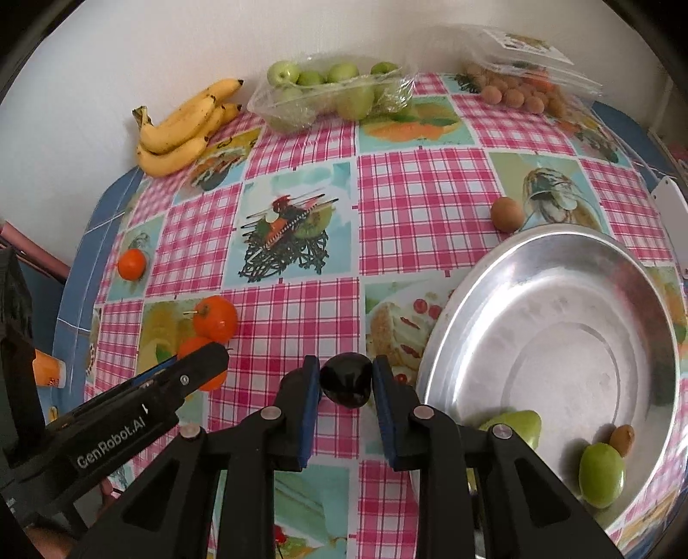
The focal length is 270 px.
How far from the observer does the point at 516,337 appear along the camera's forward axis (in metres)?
0.15

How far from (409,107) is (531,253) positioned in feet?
0.75

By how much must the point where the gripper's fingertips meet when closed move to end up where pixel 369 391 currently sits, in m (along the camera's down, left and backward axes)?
(0.009, -0.011, 0.008)

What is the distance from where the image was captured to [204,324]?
17.3 cm

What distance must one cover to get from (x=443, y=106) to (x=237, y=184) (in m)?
0.26

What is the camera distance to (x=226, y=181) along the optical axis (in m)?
0.27

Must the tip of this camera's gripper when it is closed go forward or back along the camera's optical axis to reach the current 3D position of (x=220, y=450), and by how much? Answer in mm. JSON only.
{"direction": "back", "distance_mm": 65}

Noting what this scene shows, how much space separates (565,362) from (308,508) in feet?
0.67

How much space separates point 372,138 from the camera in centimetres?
23.1

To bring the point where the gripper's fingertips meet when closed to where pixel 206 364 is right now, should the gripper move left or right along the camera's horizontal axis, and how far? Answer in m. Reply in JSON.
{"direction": "left", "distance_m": 0.079}

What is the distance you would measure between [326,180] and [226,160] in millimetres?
164

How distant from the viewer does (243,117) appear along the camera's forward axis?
1.082 ft

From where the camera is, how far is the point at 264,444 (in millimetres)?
65

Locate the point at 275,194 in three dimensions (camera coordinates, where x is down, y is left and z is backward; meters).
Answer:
(-0.098, 0.065, -0.237)

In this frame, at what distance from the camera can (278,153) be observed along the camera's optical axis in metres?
0.26

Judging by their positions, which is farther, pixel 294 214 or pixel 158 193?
pixel 158 193

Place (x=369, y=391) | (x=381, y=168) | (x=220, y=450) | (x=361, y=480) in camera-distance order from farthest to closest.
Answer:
(x=381, y=168) → (x=361, y=480) → (x=369, y=391) → (x=220, y=450)

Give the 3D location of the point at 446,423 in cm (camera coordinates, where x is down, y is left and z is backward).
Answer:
(4.0, -3.3, -7.2)

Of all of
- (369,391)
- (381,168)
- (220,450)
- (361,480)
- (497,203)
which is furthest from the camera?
(381,168)

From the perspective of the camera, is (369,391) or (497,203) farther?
(497,203)

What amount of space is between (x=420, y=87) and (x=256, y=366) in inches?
14.96

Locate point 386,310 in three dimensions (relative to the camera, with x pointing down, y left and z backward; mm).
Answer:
(10, -29, -175)

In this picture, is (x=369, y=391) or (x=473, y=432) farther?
(x=369, y=391)

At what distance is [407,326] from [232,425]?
0.490 ft

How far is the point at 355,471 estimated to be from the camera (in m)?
0.14

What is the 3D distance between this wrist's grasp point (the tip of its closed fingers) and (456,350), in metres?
0.07

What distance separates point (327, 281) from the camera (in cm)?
19.3
